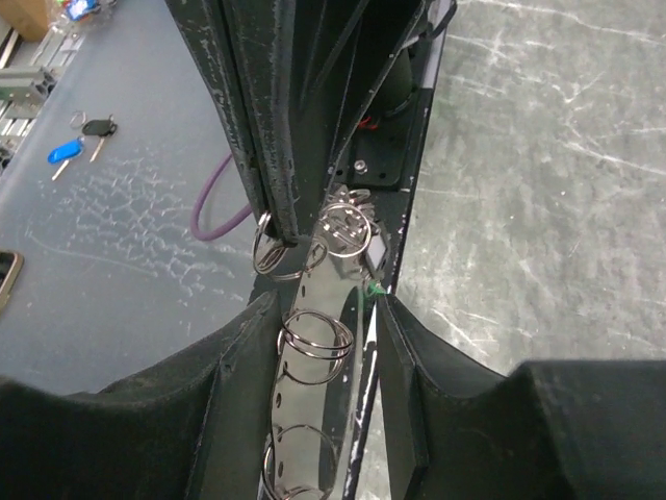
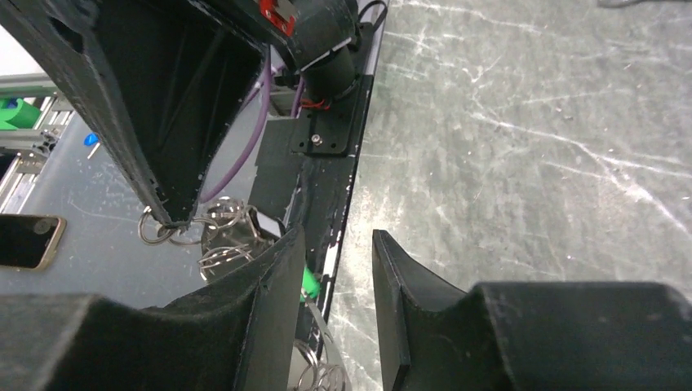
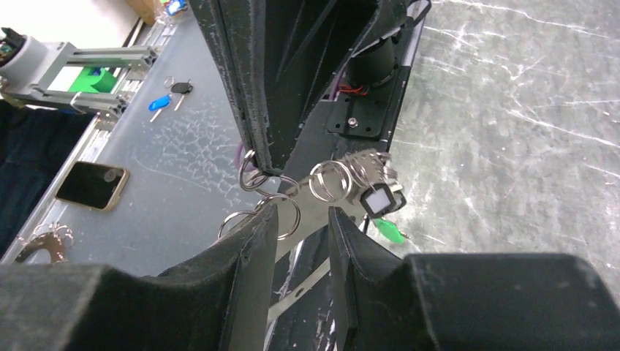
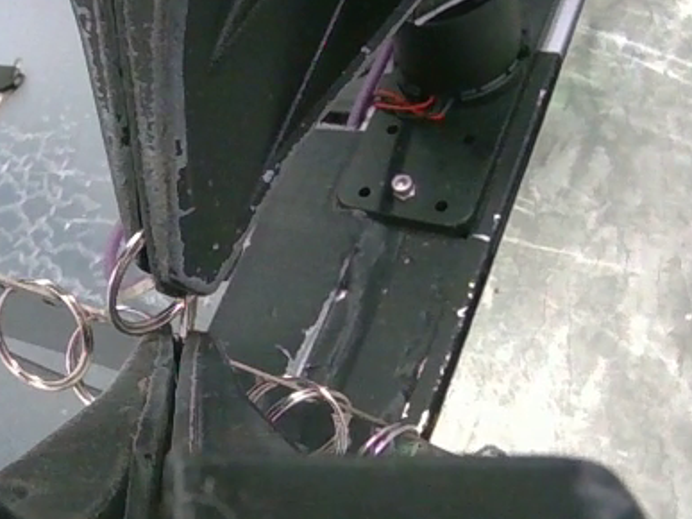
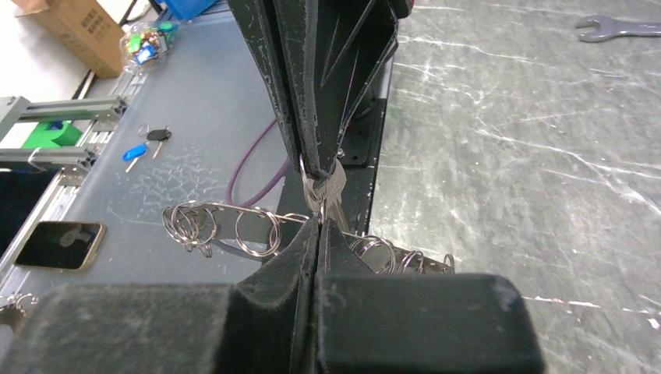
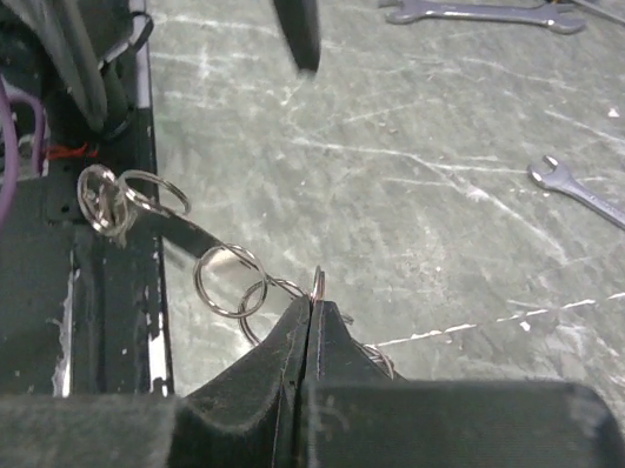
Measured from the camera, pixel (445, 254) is 400 mm away.
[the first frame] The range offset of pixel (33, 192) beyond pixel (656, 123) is 173 mm.
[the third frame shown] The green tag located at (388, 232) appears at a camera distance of 320 mm.
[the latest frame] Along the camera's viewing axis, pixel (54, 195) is 408 mm out.
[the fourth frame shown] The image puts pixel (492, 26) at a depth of 376 mm.
